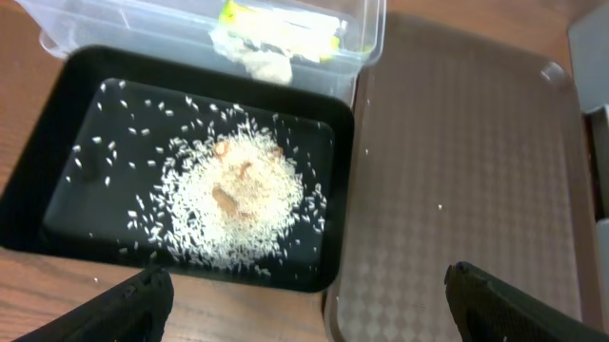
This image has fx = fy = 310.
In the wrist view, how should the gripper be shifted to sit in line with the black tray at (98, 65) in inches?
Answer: left by 7.9, up by 1.4
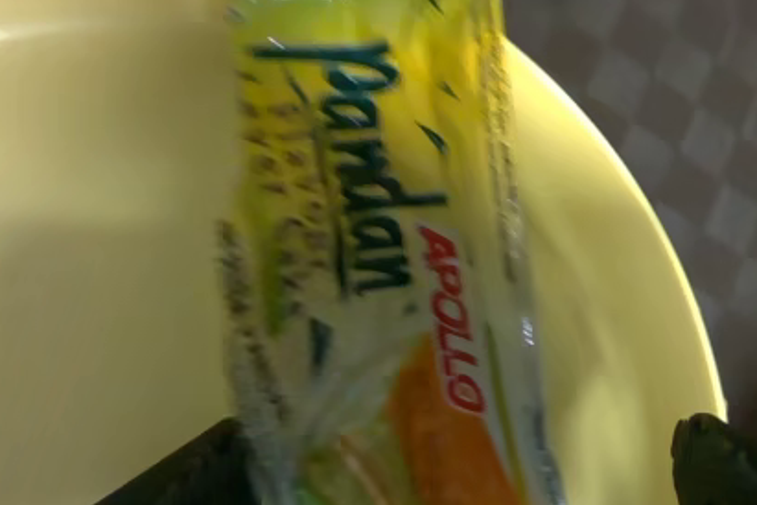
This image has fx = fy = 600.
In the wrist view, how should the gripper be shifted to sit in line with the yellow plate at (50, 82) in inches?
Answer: left by 2.6, up by 2.1
